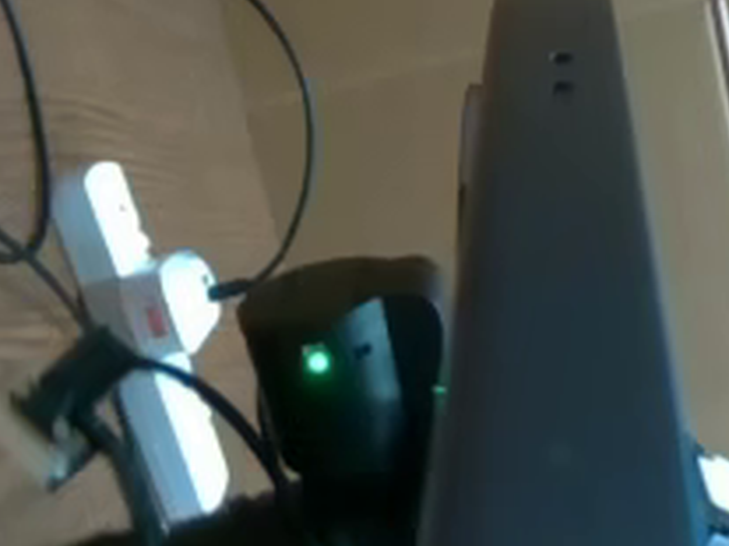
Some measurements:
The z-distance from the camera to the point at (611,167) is 4 inches.
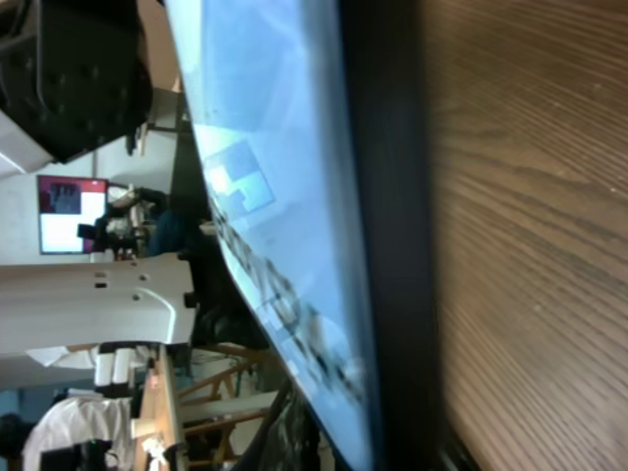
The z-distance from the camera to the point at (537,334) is 10 inches.
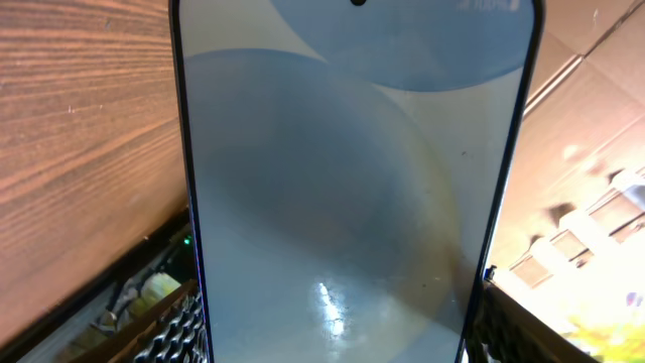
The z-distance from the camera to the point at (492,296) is 3 inches.
